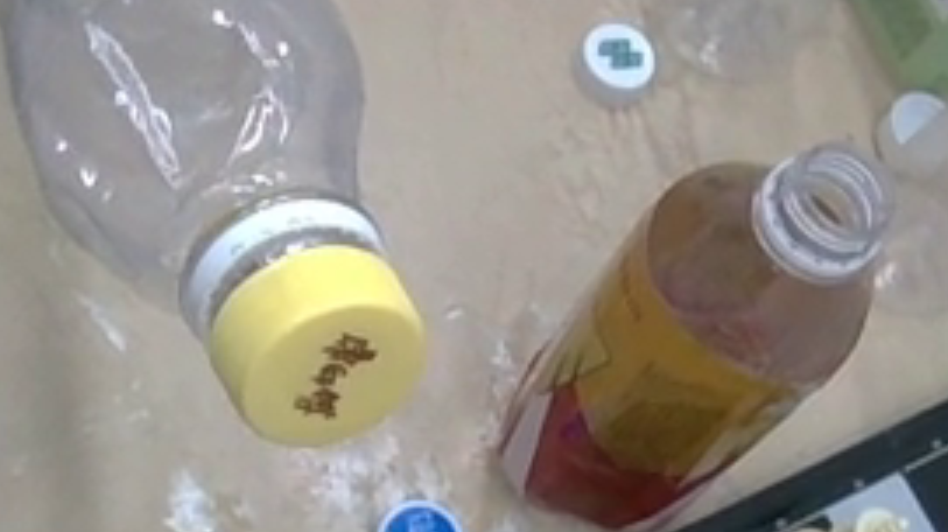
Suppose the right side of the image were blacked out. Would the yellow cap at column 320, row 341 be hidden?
no
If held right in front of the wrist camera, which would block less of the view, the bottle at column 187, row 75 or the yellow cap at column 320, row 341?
the yellow cap
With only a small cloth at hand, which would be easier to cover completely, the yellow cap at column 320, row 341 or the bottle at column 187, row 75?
the yellow cap
